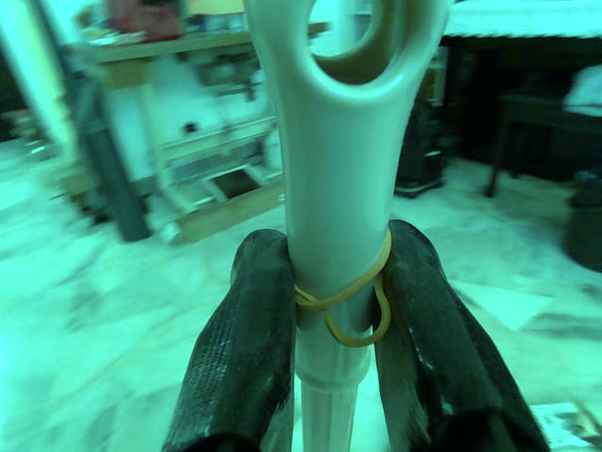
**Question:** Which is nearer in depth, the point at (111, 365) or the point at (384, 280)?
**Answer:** The point at (384, 280).

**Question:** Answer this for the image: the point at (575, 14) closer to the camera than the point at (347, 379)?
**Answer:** No.

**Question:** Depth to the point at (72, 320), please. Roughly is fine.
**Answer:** 1188 millimetres.

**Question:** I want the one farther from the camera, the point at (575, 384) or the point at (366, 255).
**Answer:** The point at (575, 384).

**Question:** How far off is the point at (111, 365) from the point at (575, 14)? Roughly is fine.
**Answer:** 1816 millimetres.

